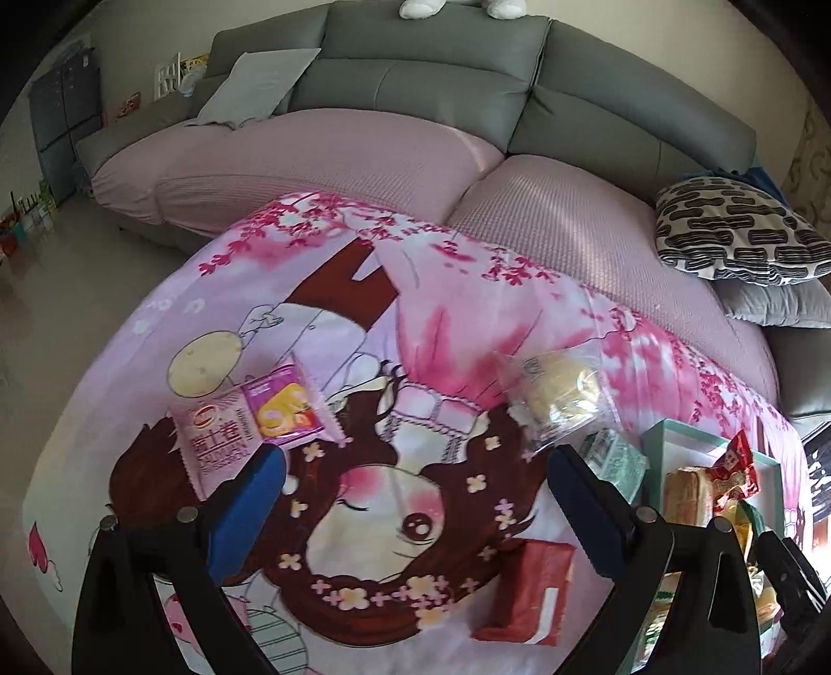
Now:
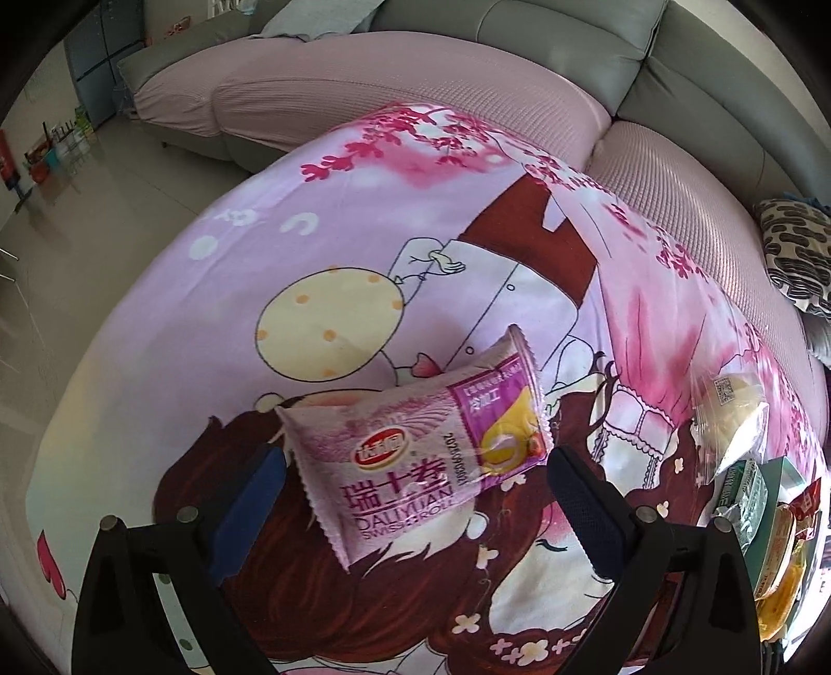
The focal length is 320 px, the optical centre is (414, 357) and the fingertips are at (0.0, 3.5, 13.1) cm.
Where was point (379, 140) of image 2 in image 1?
[251, 236]
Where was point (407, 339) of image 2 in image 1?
[242, 368]
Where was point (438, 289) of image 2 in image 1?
[263, 336]
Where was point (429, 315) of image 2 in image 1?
[256, 353]
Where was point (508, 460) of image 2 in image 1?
[278, 426]
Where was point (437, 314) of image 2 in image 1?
[260, 352]
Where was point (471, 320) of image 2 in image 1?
[281, 352]
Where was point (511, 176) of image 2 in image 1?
[341, 244]
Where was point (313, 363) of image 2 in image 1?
[194, 387]
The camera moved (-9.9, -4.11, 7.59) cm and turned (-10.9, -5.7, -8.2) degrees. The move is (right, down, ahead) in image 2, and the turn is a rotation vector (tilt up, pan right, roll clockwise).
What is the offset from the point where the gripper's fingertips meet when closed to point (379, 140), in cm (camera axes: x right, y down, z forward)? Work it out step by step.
Same point in image 1: (251, 236)
Lens distortion: too large to triangulate
Depth by eye ≈ 20.9 cm
Right of the camera ≈ -2.7 cm
Down from the camera ≈ -17.2 cm
From the fingertips = (right, down, depth) - fingertips = (-2.7, -17.2, 20.9) - (0.0, 3.5, 13.1) = (-2.7, -20.7, 7.8) cm
Between the fingers? no
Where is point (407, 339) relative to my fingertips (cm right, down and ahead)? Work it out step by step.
Same point in image 1: (242, 368)
Lens distortion: too large to triangulate
Depth by eye ≈ 14.3 cm
Right of the camera = (x - centre x) · depth / focal length = (407 - 414) · 14.3 / 320 = -0.3 cm
Down from the camera = (y - centre y) · depth / focal length = (339 - 357) · 14.3 / 320 = -0.8 cm
From the fingertips = (right, down, depth) - fingertips = (-0.3, -0.8, 14.3) - (0.0, 3.5, 13.1) = (-0.3, -4.3, 1.2) cm
Between the fingers? no
